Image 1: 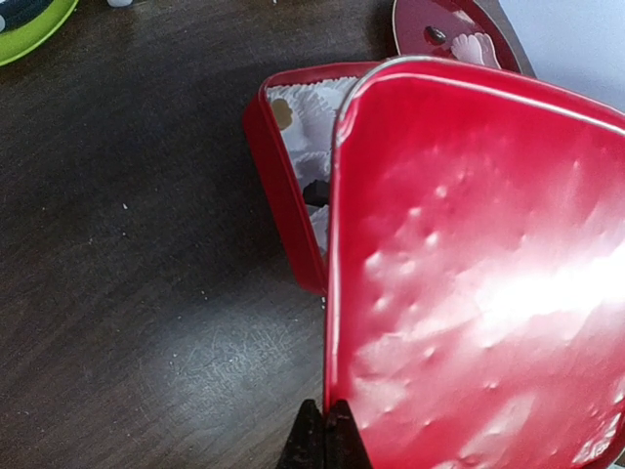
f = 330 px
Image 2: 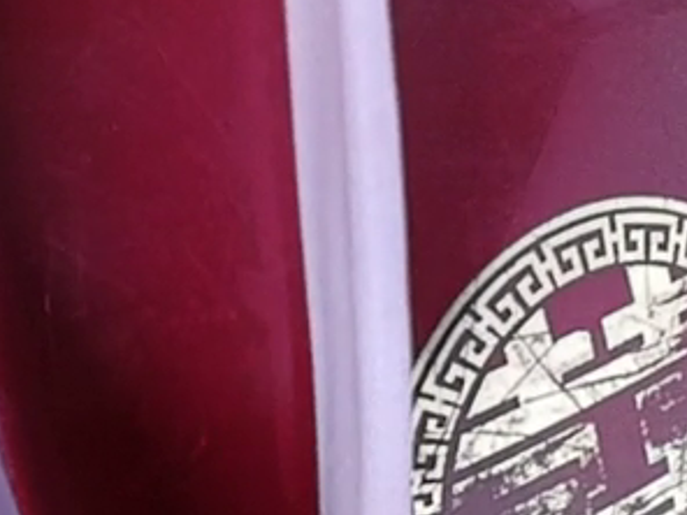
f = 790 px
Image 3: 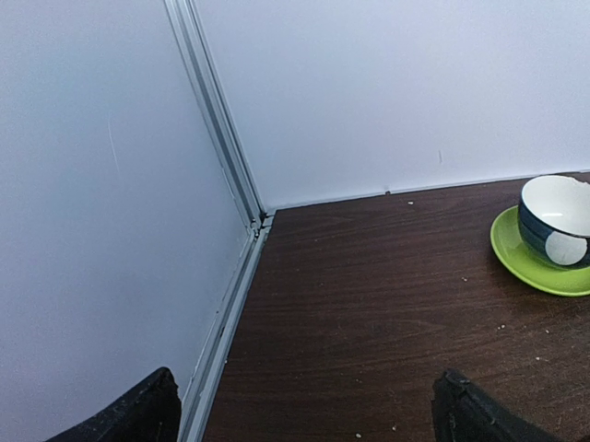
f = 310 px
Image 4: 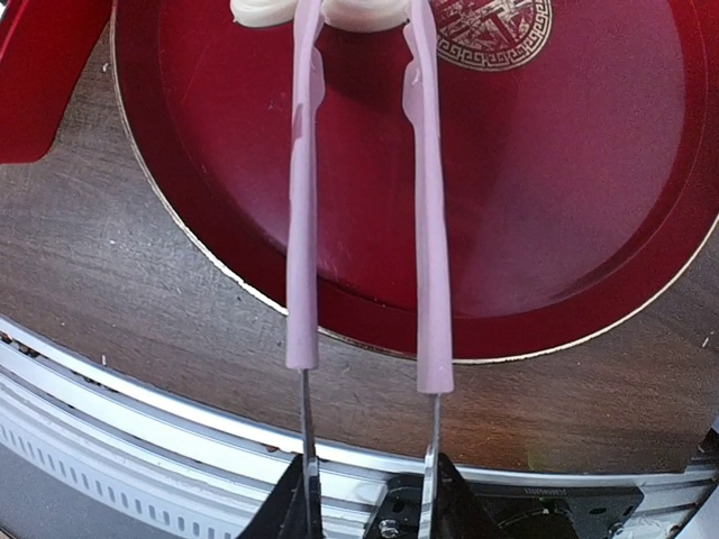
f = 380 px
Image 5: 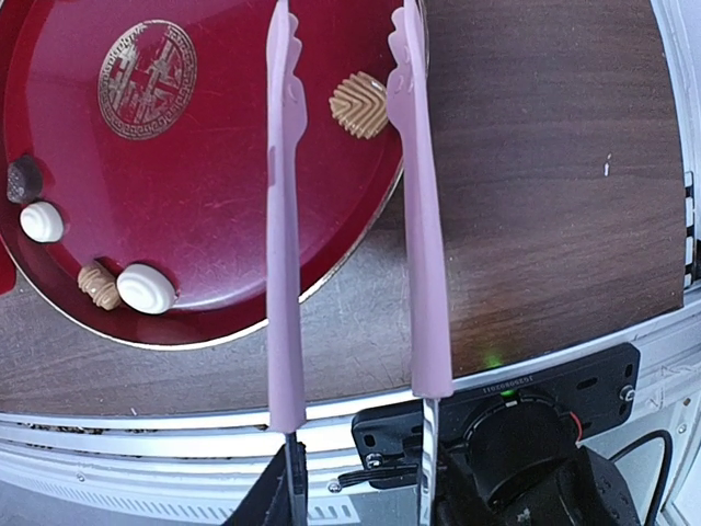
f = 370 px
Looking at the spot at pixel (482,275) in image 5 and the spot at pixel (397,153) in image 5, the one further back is the spot at pixel (482,275) in image 5.
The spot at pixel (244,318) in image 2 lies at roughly 9 centimeters from the camera.
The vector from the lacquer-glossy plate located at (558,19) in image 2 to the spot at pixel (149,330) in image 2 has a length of 6 centimeters.
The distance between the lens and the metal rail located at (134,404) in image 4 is 18 centimeters.
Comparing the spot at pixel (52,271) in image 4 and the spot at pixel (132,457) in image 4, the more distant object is the spot at pixel (132,457) in image 4.
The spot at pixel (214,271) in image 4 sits 16 centimeters from the camera.
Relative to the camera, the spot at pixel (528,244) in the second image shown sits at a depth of 9 centimeters.
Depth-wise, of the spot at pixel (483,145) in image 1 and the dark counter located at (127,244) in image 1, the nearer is the spot at pixel (483,145) in image 1.
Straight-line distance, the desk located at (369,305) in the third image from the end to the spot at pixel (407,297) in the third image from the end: 4 centimeters.
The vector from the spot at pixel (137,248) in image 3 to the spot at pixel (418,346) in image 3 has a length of 25 centimeters.
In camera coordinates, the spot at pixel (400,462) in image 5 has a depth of 22 centimeters.
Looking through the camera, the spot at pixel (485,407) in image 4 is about 18 centimeters away.
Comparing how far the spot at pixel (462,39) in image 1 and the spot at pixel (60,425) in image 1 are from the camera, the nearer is the spot at pixel (60,425) in image 1.
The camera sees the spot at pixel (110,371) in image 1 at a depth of 22 centimeters.
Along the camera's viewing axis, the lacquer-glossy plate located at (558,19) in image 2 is 9 centimeters out.
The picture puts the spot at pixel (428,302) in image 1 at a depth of 11 centimeters.
